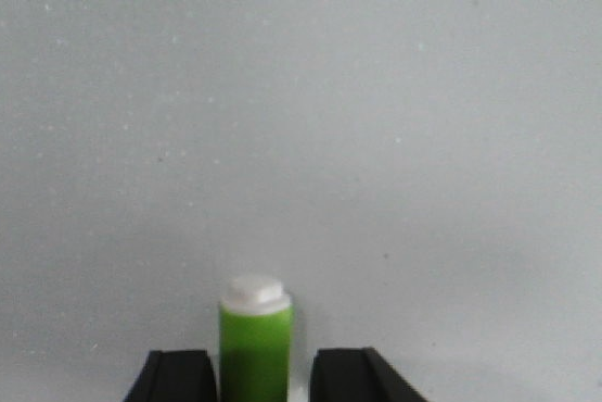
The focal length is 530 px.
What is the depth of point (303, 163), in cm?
11.7
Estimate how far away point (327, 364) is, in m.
0.104
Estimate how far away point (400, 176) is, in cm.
11.8
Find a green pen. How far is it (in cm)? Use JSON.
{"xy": [256, 314], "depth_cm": 11.3}
